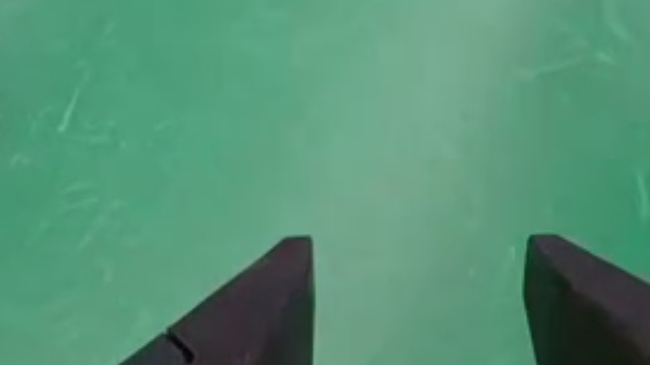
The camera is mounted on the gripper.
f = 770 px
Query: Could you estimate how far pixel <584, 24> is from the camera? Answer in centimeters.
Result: 28.3 cm
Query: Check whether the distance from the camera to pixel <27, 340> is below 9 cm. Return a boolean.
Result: false
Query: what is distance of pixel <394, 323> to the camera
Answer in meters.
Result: 0.207 m
